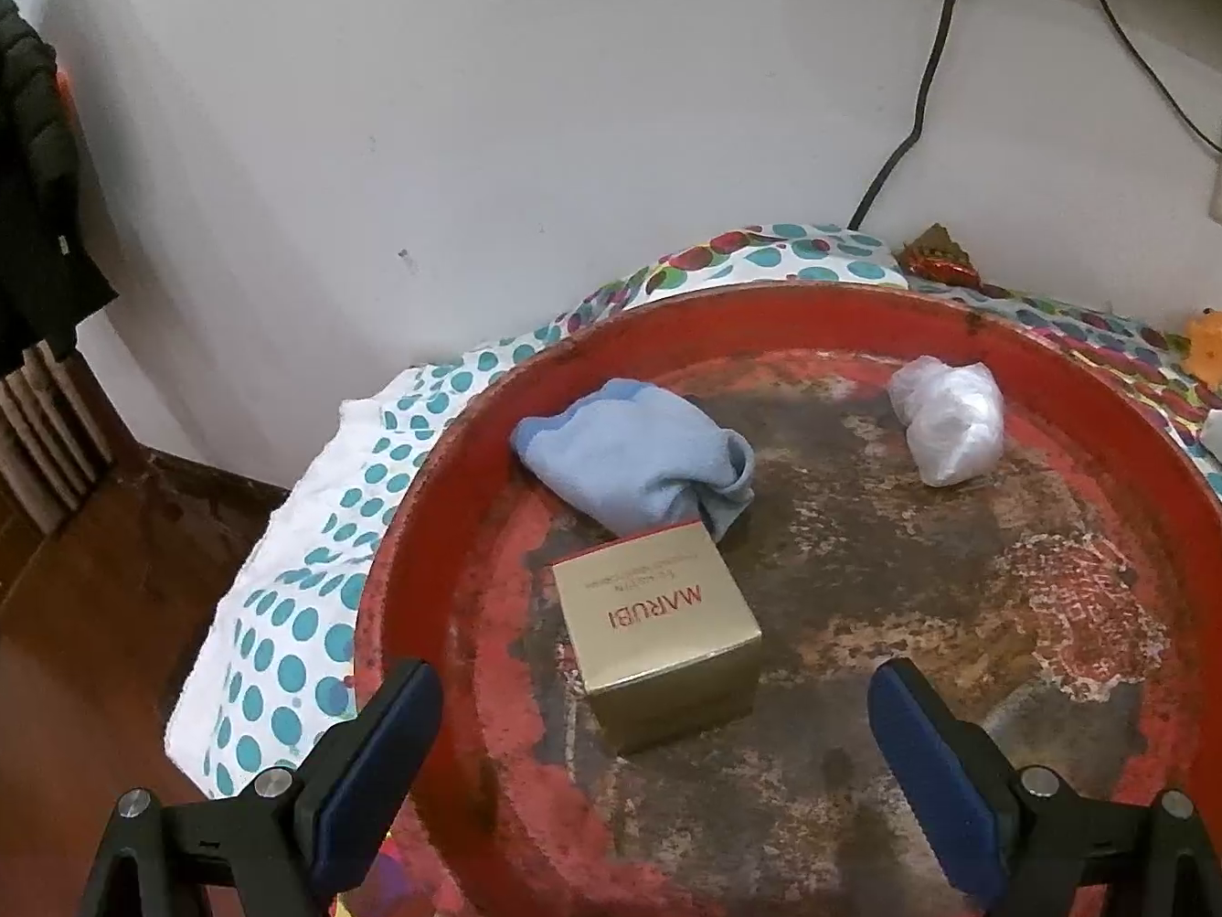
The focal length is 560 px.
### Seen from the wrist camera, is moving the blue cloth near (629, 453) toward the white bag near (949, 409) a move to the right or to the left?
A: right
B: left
A

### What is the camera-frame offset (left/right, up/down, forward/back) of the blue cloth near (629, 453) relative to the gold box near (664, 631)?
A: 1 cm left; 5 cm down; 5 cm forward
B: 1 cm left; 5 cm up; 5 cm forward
B

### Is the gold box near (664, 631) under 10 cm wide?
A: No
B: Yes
B

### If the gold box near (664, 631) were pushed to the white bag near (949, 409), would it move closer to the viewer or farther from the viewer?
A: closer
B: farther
B

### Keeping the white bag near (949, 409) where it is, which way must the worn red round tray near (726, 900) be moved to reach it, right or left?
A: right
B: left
A

